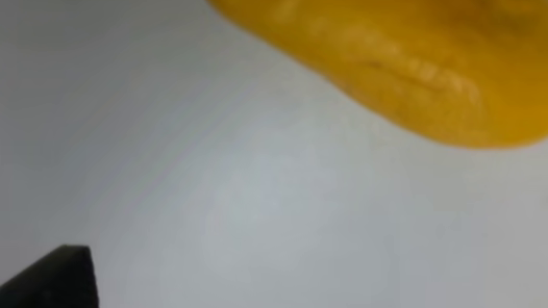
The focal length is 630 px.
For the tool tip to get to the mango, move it 16 millimeters to the right, 35 millimeters up and 65 millimeters forward.
